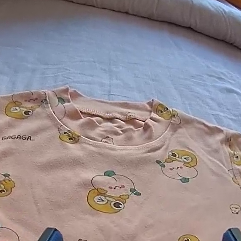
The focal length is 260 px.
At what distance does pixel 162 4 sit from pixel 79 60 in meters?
0.26

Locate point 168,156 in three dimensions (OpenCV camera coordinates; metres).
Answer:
(0.051, 0.038, 0.270)

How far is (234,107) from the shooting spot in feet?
1.23

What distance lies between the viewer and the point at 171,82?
37.9cm

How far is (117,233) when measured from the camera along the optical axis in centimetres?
19.6

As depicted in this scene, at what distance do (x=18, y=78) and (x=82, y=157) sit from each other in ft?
0.49

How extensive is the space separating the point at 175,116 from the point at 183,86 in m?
0.09

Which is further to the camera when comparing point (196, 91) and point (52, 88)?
point (196, 91)

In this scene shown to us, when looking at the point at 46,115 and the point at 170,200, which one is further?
the point at 46,115

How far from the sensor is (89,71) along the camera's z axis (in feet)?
1.15

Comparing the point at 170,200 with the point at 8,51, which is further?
the point at 8,51

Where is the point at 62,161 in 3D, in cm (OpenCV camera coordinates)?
(-5.5, 3.7, 23.5)

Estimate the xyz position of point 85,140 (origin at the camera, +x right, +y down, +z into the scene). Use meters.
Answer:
(-0.035, 0.020, 0.258)

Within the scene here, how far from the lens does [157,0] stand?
506 mm

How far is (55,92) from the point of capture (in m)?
0.29

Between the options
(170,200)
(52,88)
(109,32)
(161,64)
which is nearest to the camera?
(170,200)

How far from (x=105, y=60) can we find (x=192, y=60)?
0.17 meters

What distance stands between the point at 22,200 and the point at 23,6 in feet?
1.41

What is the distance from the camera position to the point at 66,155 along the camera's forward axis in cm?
24.1

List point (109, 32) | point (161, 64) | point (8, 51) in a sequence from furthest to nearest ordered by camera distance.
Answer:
1. point (109, 32)
2. point (161, 64)
3. point (8, 51)

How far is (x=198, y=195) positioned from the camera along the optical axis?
242mm

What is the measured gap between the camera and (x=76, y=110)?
28.1 cm

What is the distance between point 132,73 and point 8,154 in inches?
8.45
